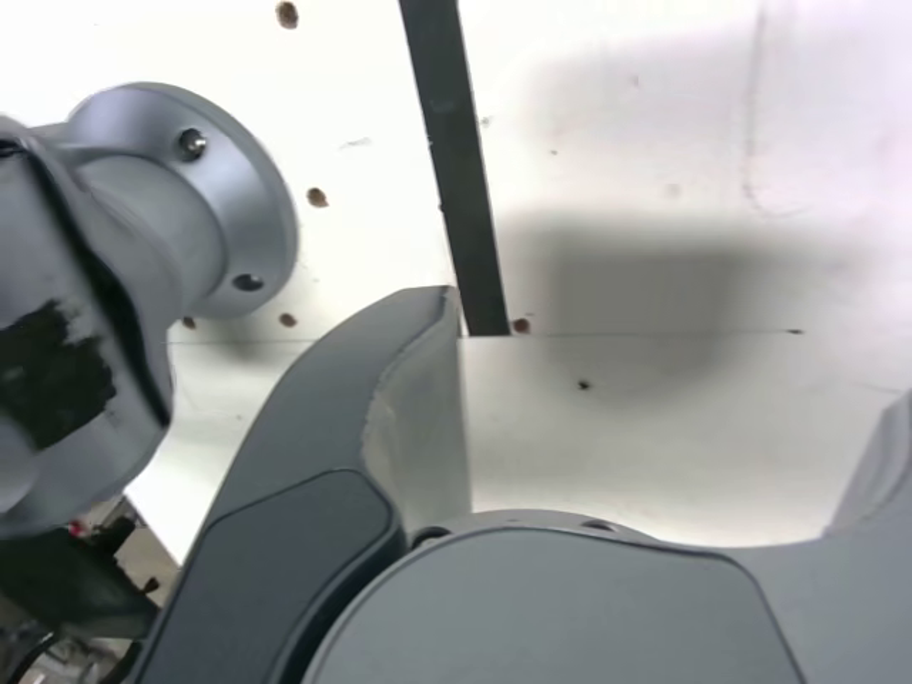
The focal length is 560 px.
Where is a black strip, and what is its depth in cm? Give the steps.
Pixel: (448, 131)
Opposite edges: (435, 170), (481, 162)
Apparent span = sqrt((481 - 435)^2 + (170 - 162)^2) = 47 px
Physical span: about 1.8 cm
Depth = focal length * physical span / apparent span = 560 * 1.8 / 47 = 21.4 cm
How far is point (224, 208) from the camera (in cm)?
22.0
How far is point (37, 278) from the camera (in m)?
0.15
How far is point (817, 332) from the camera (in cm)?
22.1
